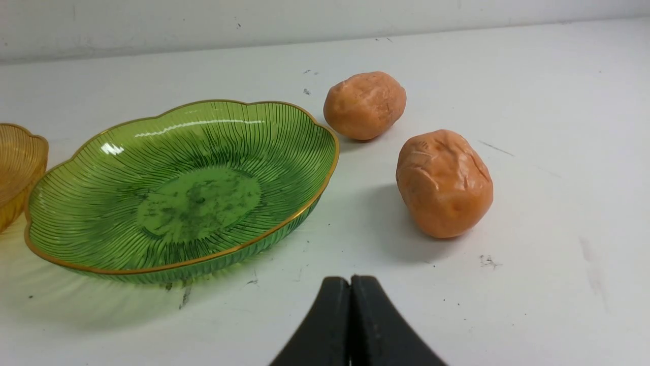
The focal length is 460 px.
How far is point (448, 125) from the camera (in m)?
0.47
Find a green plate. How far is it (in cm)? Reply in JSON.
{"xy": [193, 184], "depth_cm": 41.3}
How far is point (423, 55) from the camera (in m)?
0.62
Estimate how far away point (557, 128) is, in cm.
43.5
